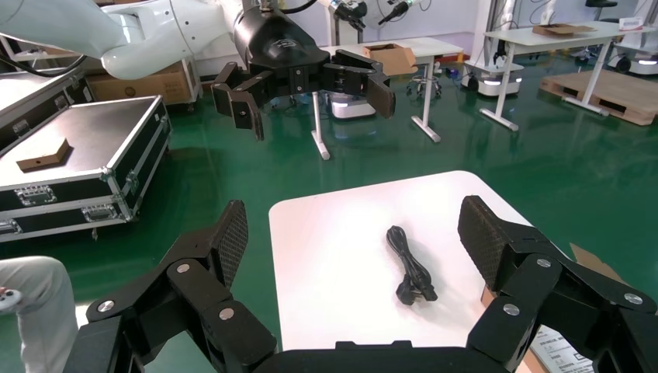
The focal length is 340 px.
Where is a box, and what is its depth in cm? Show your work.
Position in the image: (165, 83)
Endpoints: (95, 94), (191, 80)
Size in pixels = sqrt((191 - 95)^2 + (94 - 80)^2) = 97 px
Real size: about 88.2 cm
Depth = focal length * real size / size in pixels = 340 * 88.2 / 97 = 309.2 cm
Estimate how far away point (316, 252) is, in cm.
72.8
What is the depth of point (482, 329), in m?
0.075
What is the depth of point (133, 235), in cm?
185.8
